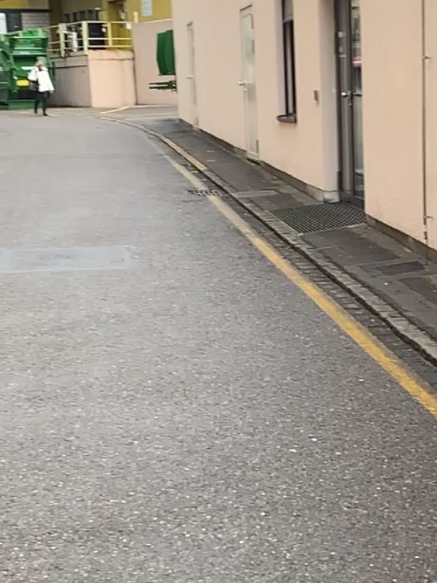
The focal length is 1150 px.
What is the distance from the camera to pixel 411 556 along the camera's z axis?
3.57 meters

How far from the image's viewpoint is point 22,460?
4.41m

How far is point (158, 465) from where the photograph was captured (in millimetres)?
4342

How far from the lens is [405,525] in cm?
381
